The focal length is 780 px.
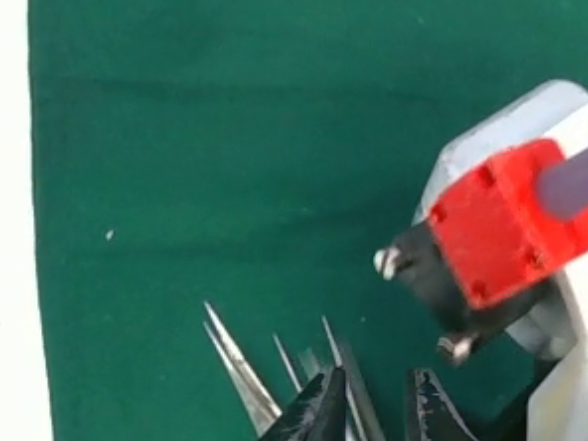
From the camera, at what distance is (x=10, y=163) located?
24.9cm

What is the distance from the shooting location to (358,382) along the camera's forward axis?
0.269m

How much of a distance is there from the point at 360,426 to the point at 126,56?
145 mm

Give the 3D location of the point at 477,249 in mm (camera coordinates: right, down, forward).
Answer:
(30, 5, 124)

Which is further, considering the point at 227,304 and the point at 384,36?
the point at 227,304

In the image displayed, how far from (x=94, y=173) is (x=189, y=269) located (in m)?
0.041

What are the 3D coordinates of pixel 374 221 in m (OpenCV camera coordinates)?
(0.027, 0.000, 0.254)

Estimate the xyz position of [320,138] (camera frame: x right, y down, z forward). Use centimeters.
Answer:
(0.9, -2.6, 24.7)

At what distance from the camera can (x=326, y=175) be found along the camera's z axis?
0.250 metres

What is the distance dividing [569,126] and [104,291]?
0.173m

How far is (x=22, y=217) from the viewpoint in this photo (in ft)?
0.832

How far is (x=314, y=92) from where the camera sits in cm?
24.3

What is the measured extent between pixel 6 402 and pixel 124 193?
0.083 metres

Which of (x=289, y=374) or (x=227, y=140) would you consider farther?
(x=289, y=374)

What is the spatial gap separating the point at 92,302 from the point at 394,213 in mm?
101

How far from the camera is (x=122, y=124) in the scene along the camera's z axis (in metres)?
0.246

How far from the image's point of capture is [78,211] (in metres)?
0.253

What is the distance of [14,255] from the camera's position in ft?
0.842

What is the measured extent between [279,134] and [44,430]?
0.421 ft

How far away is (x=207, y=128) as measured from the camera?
0.807ft
